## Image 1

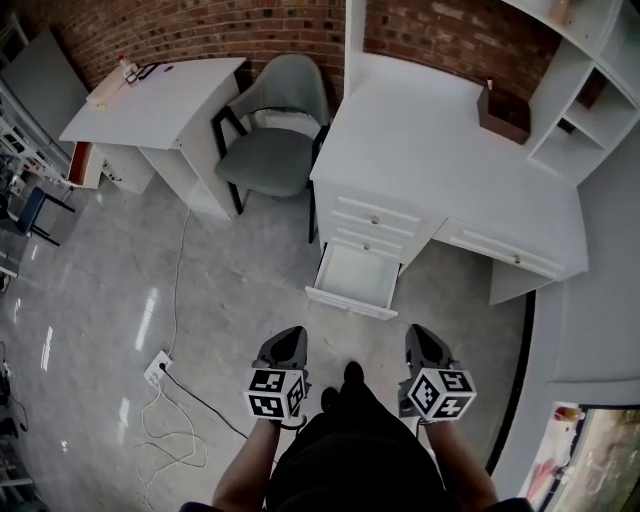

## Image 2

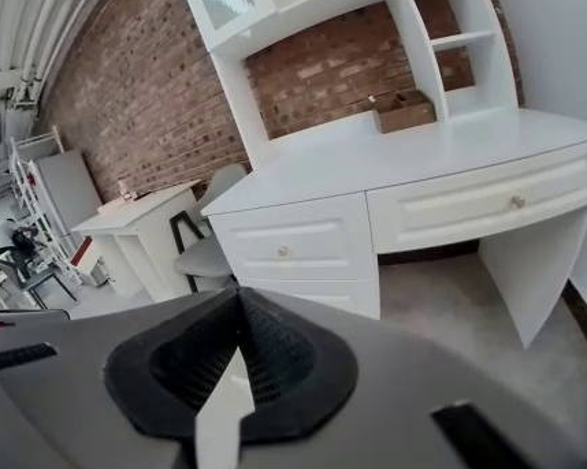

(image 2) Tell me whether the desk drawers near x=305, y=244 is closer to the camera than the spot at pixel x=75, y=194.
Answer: Yes
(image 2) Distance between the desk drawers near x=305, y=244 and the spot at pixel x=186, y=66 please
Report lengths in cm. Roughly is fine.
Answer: About 119 cm
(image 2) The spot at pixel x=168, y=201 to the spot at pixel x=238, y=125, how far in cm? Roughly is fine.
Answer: About 61 cm
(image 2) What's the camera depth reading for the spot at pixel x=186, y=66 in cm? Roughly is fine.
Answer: About 82 cm
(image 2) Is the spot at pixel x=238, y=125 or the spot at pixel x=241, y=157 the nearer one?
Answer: The spot at pixel x=238, y=125
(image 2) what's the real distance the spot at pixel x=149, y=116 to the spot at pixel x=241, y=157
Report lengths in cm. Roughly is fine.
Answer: About 77 cm
